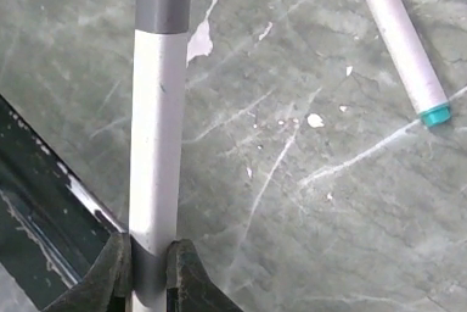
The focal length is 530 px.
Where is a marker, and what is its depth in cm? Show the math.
Pixel: (161, 1)
Edge pixels: (132, 122), (182, 125)
Size in the image = √((182 - 132)² + (125 - 122)²) = 50 px
True size ≈ 1.2 cm
Depth = focal length × true size / size in the image = 530 × 1.2 / 50 = 12.7 cm
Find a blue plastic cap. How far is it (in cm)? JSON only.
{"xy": [437, 115], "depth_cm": 21.8}
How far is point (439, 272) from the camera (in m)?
0.237
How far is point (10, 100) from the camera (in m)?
0.405
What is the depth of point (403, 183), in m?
0.240
